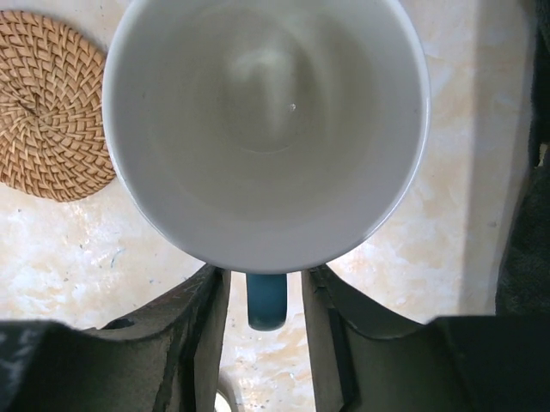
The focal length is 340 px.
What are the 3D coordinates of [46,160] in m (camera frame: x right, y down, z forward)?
(-0.129, -0.028, 0.188)

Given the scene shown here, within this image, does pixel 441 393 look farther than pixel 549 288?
No

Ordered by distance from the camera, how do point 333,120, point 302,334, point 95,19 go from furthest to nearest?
1. point 302,334
2. point 95,19
3. point 333,120

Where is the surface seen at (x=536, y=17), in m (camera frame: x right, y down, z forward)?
(0.139, -0.101, 0.177)

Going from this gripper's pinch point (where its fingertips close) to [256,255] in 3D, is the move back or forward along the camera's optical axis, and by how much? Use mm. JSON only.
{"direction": "back", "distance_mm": 51}

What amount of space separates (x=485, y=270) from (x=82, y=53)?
0.280 m

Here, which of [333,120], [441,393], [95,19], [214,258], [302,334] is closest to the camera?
[441,393]

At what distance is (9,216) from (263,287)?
183 millimetres

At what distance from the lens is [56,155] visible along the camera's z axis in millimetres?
187

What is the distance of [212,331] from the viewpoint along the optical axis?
0.093 metres

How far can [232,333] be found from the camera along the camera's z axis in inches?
9.50

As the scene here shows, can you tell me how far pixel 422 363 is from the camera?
0.038m

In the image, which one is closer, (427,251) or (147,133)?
(147,133)

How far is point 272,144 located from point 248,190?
0.041 m

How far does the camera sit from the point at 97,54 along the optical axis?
172 millimetres

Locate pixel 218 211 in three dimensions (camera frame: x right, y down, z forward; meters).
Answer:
(-0.018, 0.001, 0.107)

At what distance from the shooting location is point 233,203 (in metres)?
0.113

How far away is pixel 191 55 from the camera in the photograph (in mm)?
108

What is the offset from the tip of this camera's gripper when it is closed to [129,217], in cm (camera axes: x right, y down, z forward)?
(-8.6, -1.5, 5.9)

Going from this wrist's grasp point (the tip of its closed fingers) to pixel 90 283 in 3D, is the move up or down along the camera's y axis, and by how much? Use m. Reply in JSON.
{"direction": "down", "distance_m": 0.030}

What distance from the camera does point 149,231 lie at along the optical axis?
0.692 ft

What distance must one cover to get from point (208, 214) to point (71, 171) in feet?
0.433

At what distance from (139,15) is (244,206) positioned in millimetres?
60

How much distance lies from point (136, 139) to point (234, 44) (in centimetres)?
5.9

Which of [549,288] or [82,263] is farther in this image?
[82,263]

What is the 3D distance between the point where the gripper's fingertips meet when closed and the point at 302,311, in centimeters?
10.5

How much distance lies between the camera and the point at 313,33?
0.113m
